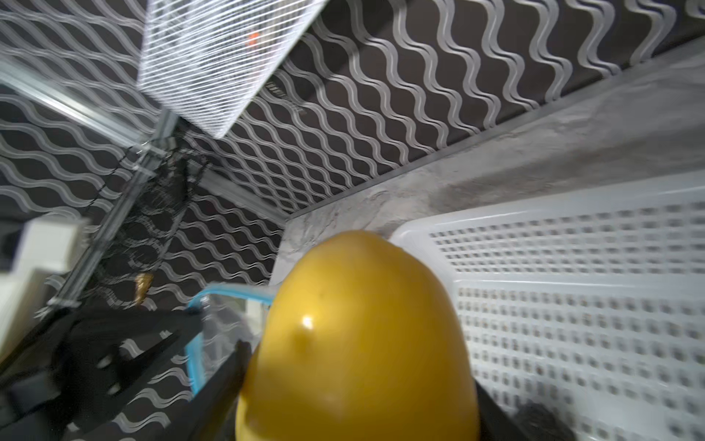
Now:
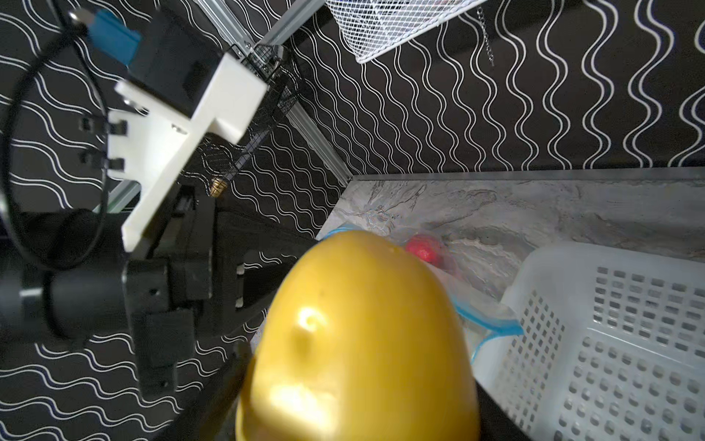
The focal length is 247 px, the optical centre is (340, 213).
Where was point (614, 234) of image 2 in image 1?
[463, 196]
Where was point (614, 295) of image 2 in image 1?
[454, 249]
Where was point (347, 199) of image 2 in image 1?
[287, 240]
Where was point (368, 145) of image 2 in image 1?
[287, 186]
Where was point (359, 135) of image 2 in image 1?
[276, 180]
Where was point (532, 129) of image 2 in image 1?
[392, 133]
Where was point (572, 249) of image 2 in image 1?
[410, 227]
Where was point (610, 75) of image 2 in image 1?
[413, 82]
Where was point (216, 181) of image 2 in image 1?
[141, 276]
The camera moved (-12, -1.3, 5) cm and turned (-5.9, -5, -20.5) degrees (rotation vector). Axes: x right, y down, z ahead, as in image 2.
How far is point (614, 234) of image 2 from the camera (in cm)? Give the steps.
In image 1: (463, 196)
Lens distortion: small
Corrected for the turn = (463, 196) rotated by (5.9, 5, 20.5) degrees = (494, 220)
Disparity in x = 494 − 614 = -120 px
Pixels from centre = 494 − 340 = 154 px
Depth = (focal length × move right − pixels from centre × move ahead) ÷ disparity = (247 × (-12) − 154 × 5) ÷ (-120) = (-2964 − 770) ÷ (-120) = -3734 ÷ (-120) = 31.1 cm
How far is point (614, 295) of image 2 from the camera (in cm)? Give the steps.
In image 1: (454, 249)
Lens distortion: small
Corrected for the turn = (454, 249) rotated by (5.9, 5, 20.5) degrees = (462, 267)
Disparity in x = 462 − 614 = -152 px
Pixels from centre = 462 − 340 = 122 px
Depth = (focal length × move right − pixels from centre × move ahead) ÷ disparity = (247 × (-12) − 122 × 5) ÷ (-152) = (-2964 − 610) ÷ (-152) = -3574 ÷ (-152) = 23.5 cm
